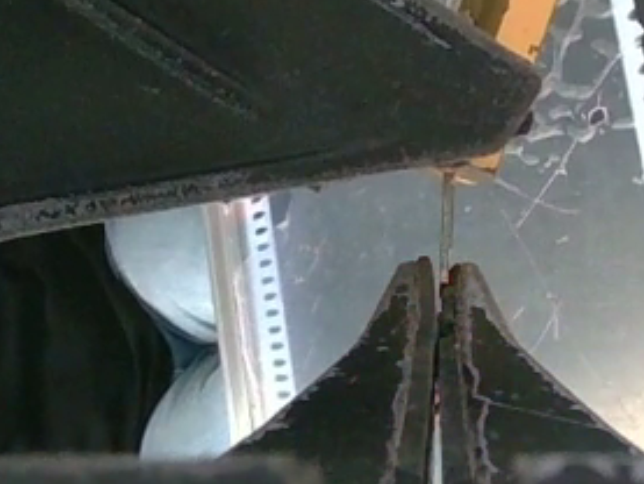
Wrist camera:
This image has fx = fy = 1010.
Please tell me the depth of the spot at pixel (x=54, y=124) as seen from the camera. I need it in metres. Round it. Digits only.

0.13

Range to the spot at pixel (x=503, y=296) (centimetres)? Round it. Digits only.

46

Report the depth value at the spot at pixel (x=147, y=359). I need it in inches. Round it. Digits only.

39

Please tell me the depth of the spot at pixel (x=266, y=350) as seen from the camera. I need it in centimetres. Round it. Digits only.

70

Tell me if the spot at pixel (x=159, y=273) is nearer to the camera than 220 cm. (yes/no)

yes

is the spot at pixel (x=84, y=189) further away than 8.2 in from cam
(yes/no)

no

